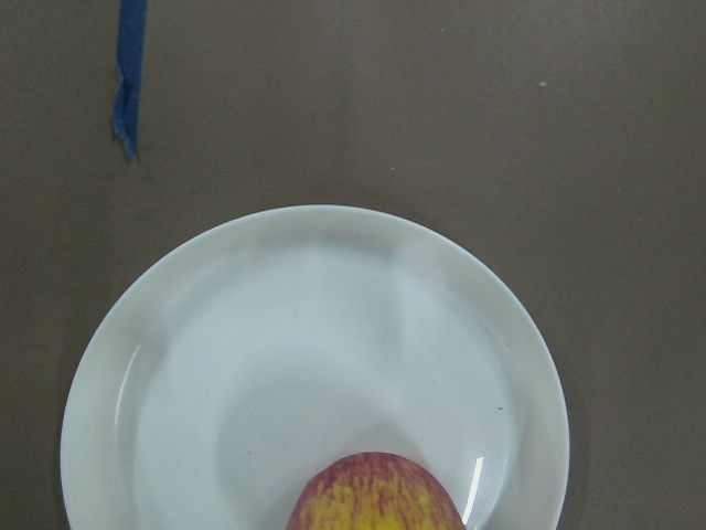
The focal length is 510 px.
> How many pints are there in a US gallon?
Eight pints
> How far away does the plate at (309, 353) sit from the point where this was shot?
Approximately 19.8cm.
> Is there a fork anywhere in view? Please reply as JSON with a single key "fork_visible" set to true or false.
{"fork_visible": false}
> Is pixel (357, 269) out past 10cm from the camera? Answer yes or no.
Yes.
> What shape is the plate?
Round, like a circle
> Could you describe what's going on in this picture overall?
A shiny white plate sits on a plain brownish-grey surface, with a red and yellow fruit that looks like an apple partly visible at the bottom edge. A strip of blue tape with a torn end comes in from the top left.
